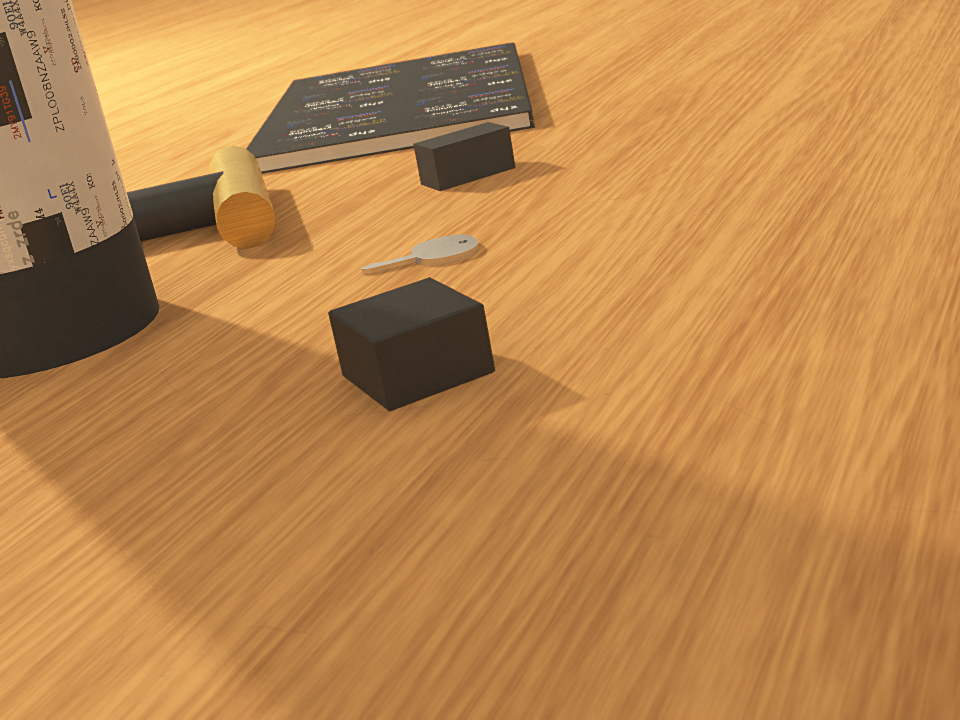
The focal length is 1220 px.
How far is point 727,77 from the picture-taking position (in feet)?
2.391

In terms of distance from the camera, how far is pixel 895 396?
1.083 ft

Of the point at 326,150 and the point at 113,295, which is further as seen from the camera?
the point at 326,150

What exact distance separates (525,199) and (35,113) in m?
0.221

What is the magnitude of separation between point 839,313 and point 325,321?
18.6 centimetres

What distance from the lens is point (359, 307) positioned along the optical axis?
39.4cm

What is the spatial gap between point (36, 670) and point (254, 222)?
31.2 centimetres

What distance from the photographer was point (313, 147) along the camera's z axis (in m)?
0.695

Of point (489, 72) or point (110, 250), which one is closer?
point (110, 250)

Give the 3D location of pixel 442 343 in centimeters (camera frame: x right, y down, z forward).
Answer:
(-1.2, -0.5, 37.6)

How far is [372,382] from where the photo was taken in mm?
379

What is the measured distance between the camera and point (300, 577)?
29.6cm

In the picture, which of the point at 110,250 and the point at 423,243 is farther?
the point at 423,243

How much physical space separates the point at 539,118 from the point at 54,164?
33.6cm

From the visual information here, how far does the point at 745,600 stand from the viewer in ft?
0.848

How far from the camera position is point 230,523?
32.7 centimetres

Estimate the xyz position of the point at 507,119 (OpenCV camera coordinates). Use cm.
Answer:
(1.6, -13.6, 69.2)
